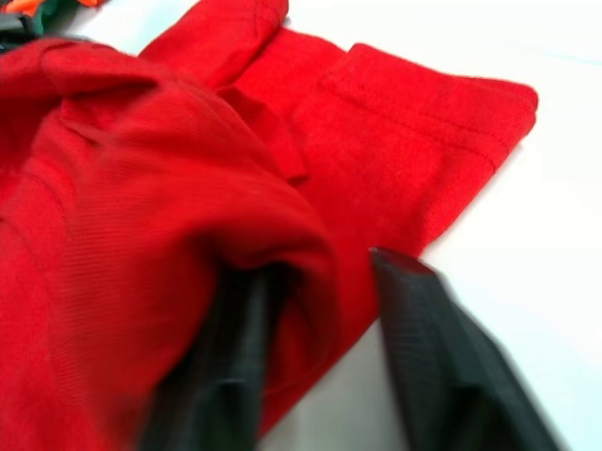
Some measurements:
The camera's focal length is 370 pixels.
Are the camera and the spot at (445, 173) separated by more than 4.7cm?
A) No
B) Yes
B
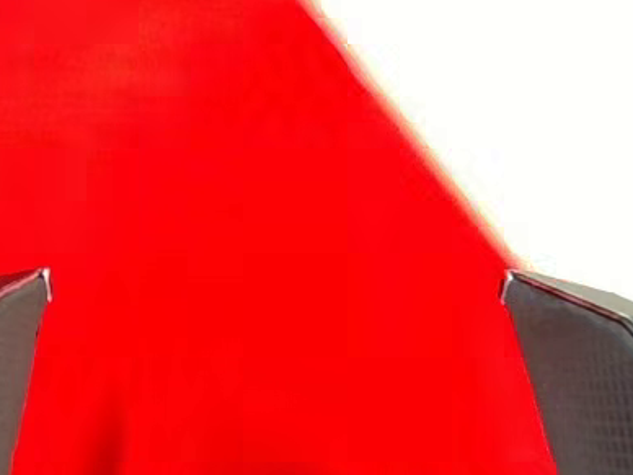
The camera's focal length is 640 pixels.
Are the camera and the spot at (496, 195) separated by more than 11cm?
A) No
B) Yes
B
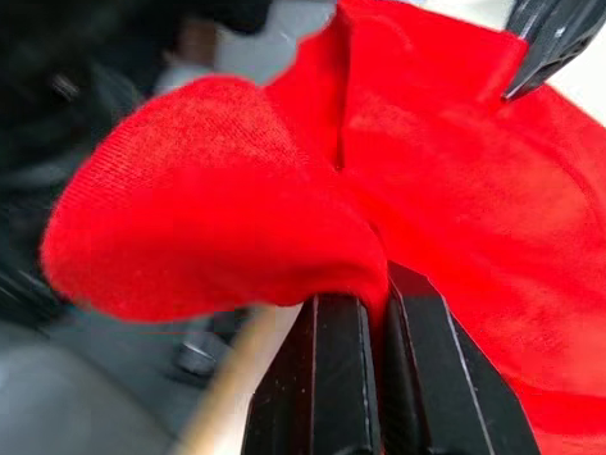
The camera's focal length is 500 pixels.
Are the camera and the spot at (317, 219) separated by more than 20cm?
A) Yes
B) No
B
